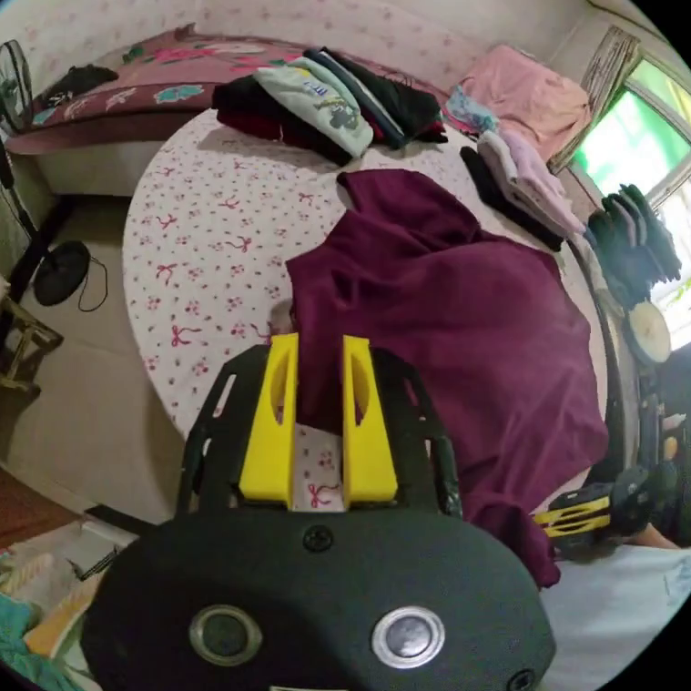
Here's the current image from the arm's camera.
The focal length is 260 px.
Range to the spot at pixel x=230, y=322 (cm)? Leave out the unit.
27.1

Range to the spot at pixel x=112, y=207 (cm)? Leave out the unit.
100.1

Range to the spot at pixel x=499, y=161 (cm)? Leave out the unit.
53.7

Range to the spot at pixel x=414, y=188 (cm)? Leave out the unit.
42.1

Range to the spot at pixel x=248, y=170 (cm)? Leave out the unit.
35.7

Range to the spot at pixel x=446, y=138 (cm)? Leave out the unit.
59.2

